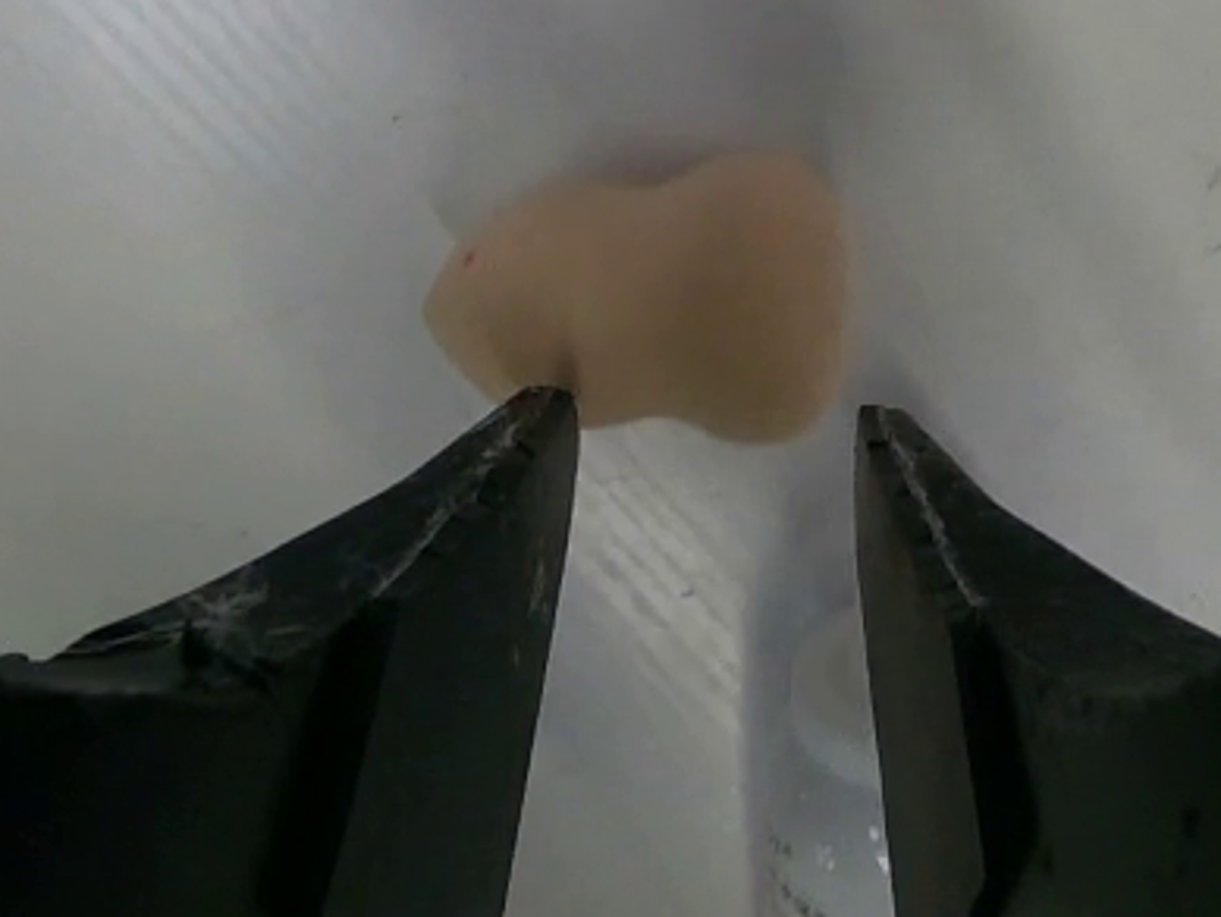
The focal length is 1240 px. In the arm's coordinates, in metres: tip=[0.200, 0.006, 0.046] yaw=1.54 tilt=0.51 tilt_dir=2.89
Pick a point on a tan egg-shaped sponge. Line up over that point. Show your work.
Tan egg-shaped sponge: at (682, 296)
Where the gripper would land: (700, 389)
Offset right in the image ≈ -0.002 m
Offset up in the image ≈ 0.012 m
Image right, in the arm's axes = (cos(yaw), sin(yaw)) = (cos(1.54), sin(1.54)) = (0.031, 1.000)
Image up, in the arm's axes = (-sin(yaw), cos(yaw)) = (-1.000, 0.031)
Move = offset right × image right + offset up × image up = -0.002 × (0.031, 1.000) + 0.012 × (-1.000, 0.031) = (-0.012, -0.002) m
New position = tip + move = (0.200, 0.006) + (-0.012, -0.002) = (0.188, 0.004) m
Length of the move = √((-0.012)² + (-0.002)²) = 0.012 m
Lined up before the move (within 0.02 m)? 0.012 < 0.02, so yes
